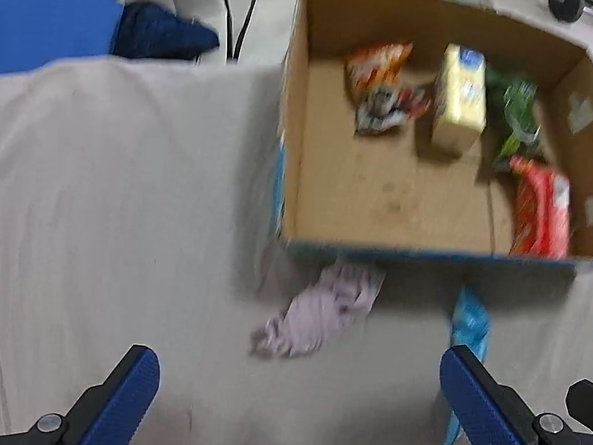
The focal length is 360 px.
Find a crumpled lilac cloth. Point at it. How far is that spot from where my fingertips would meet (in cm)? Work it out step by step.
Where the fingertips would meet: at (296, 336), depth ≈ 13.1 cm
Crumpled lilac cloth: at (318, 312), depth ≈ 27.2 cm
Forward = object depth − fingertip depth = 27.2 − 13.1 = 14.1 cm
Right of the fingertips ≈ 1.7 cm
Down from the fingertips ≈ 1.8 cm
Distance = √(forward² + right² + down²) = √(14.1² + 1.7² + 1.8²) = 14.3 cm
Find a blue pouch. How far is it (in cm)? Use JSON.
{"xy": [469, 321], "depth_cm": 28.4}
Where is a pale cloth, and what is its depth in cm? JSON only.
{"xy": [74, 199], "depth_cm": 33.1}
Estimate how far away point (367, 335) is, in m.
0.300
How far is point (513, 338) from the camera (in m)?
0.293
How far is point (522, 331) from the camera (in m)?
0.294
